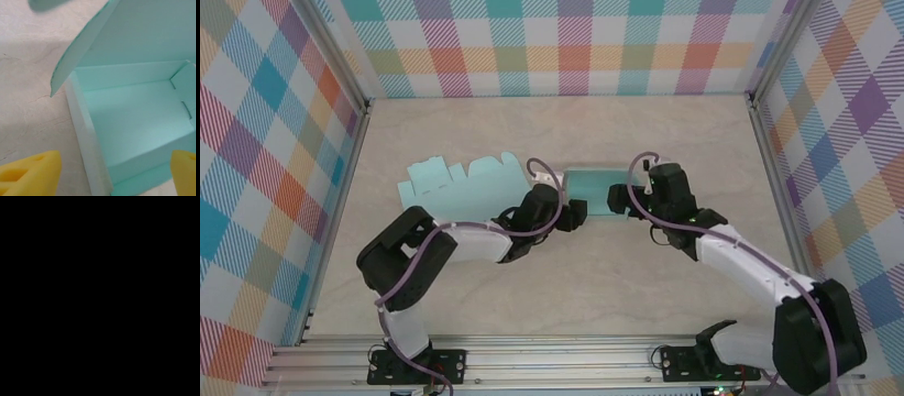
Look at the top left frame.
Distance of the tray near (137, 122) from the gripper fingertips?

Approx. 3.7 inches.

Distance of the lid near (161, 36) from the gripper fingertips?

Approx. 3.8 inches.

